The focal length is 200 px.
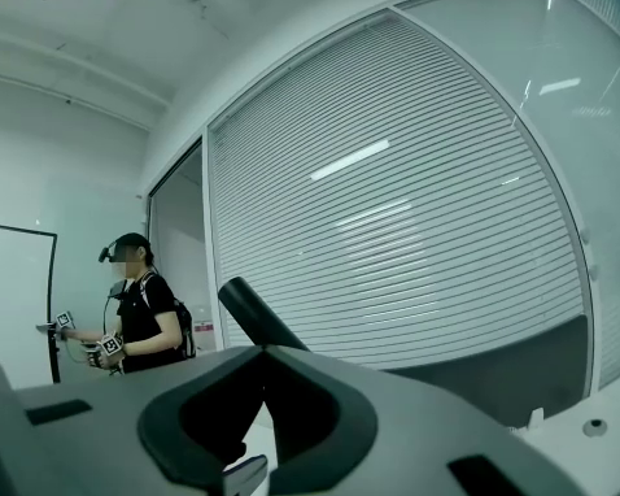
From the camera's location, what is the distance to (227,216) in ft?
2.713

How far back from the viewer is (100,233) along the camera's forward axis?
96.6cm

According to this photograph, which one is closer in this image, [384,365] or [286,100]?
[384,365]

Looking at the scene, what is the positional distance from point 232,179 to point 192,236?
149.1 centimetres

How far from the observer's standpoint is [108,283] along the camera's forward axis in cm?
93.9

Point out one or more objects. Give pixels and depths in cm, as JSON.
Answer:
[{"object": "shade", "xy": [400, 186], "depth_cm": 53.9}]

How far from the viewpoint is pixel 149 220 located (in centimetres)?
132.8

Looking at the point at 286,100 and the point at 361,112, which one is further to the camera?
the point at 286,100

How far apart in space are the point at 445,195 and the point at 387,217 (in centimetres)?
17.0

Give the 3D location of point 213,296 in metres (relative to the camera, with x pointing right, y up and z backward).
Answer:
(-0.421, -0.217, -0.776)

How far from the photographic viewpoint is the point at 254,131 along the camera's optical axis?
2.744 feet

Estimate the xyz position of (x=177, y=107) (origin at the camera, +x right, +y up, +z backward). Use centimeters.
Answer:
(-116.3, 134.3, -132.7)

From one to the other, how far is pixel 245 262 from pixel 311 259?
287 mm

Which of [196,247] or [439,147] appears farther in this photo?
[196,247]

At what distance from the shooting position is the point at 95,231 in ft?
3.061

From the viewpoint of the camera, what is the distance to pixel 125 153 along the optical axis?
1.343 metres

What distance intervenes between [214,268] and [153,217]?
3.804ft

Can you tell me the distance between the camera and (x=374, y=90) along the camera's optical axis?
1.972ft
